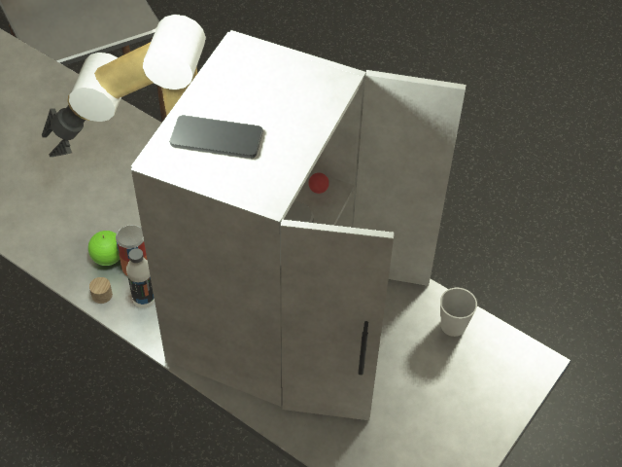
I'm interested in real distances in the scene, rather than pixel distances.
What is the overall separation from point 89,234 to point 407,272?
759 mm

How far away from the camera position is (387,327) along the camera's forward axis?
233.7cm

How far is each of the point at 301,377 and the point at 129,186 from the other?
2.518ft

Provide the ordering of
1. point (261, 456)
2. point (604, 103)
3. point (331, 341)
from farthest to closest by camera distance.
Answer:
point (604, 103), point (261, 456), point (331, 341)

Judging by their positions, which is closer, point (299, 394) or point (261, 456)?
point (299, 394)

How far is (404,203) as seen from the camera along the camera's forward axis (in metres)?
2.194

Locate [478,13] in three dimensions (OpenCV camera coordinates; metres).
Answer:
(0.670, -0.879, 4.164)

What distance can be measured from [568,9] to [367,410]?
2.563 meters

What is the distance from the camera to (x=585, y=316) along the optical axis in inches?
129.19

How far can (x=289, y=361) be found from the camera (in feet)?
6.704

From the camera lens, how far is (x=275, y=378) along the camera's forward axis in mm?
2127

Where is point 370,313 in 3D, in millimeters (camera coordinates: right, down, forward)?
(107, 144, 1875)

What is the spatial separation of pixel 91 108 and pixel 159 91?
1419 millimetres

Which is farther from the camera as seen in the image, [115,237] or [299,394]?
[115,237]

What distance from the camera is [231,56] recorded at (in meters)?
1.953

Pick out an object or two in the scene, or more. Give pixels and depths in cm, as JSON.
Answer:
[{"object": "ball", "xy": [319, 183], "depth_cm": 212.1}, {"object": "cup", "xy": [457, 310], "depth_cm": 234.3}]

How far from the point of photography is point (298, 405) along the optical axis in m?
2.177

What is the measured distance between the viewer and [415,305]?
2373 millimetres
